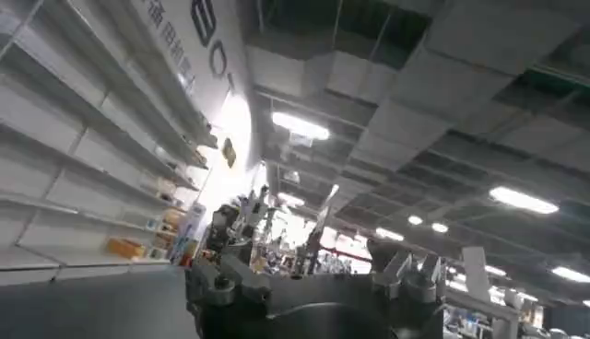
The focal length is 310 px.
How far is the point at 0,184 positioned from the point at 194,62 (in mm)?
2238

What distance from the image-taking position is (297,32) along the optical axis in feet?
15.647

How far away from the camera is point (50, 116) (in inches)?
72.28

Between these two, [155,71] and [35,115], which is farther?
[155,71]

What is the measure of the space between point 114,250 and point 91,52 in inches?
80.67

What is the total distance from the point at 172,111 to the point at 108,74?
115.7cm

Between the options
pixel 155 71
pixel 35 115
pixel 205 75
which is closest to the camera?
pixel 35 115

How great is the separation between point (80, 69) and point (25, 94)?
0.357 m

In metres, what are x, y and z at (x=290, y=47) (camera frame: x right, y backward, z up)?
(-0.121, -4.705, 1.977)

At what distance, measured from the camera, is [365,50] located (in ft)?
14.074

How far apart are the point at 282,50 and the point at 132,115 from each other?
9.229 feet

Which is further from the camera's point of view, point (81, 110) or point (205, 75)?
point (205, 75)

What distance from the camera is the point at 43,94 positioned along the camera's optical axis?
174.9cm

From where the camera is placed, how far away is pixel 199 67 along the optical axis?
3612mm

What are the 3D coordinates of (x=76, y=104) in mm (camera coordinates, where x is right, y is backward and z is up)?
(-1405, -1906, 448)

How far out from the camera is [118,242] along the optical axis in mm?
3091

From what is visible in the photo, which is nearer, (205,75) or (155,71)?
(155,71)

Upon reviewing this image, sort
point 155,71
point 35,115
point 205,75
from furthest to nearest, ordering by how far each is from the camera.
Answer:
point 205,75 > point 155,71 > point 35,115

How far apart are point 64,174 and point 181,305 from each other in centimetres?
145.9

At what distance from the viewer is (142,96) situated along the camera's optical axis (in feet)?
7.504

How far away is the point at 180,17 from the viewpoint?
9.469 feet

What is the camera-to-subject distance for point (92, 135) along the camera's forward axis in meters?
2.244

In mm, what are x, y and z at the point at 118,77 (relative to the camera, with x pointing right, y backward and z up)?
(-1240, -2082, 672)
